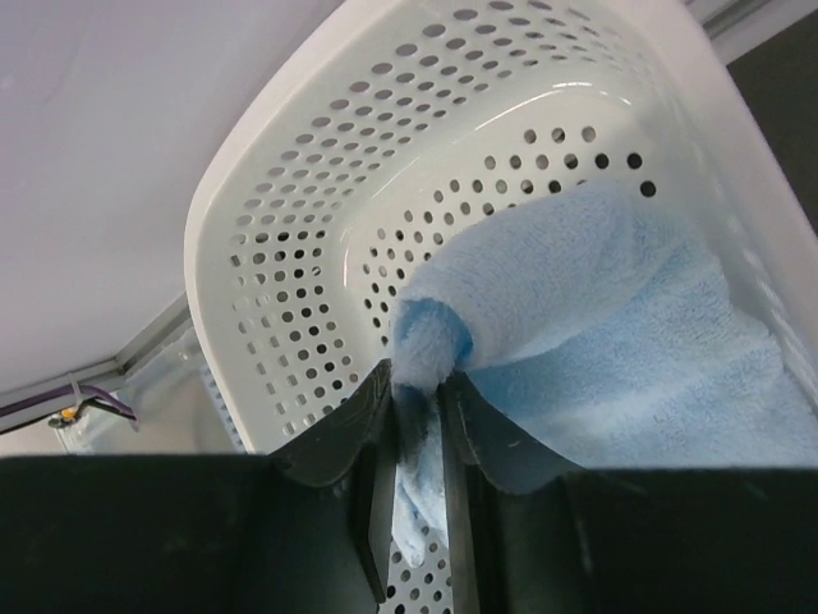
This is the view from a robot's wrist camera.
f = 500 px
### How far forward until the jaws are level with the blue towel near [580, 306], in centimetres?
Still 2.6cm.

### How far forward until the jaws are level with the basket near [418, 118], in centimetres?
Still 11.8cm.

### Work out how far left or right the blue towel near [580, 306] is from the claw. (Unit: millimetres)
Best guess: 54mm to the right.

